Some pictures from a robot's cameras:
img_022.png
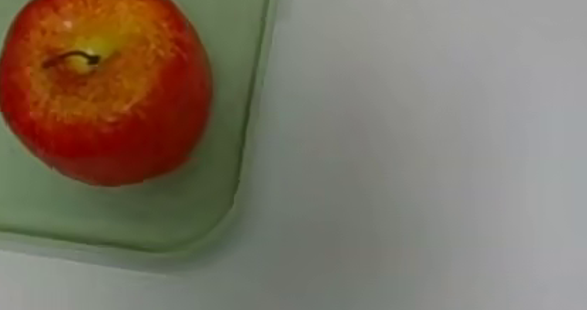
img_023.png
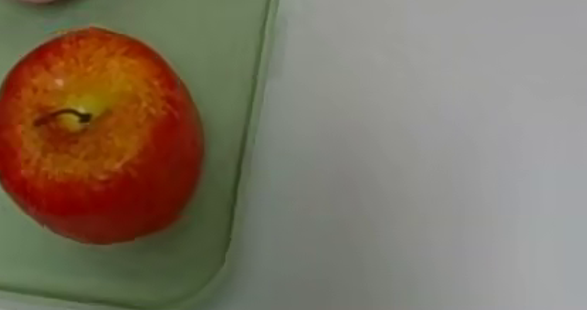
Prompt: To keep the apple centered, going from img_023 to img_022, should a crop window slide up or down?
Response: up

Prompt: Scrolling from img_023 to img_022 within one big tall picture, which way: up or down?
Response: down

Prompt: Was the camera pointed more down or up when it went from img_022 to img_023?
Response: up

